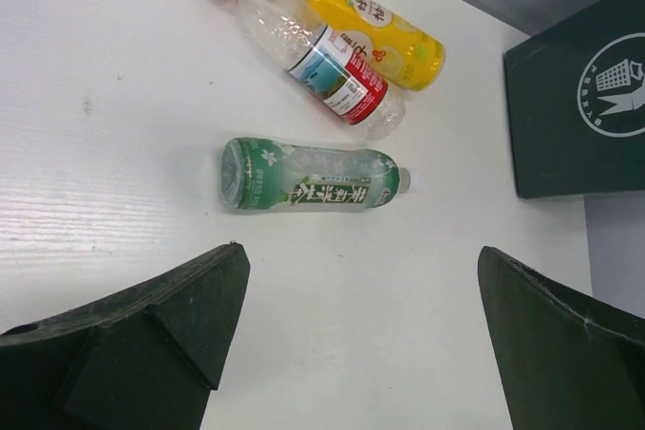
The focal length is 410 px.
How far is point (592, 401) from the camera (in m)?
0.072
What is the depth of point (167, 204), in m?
0.357
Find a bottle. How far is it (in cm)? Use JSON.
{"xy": [277, 176], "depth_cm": 35.5}
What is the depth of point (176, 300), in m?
0.096
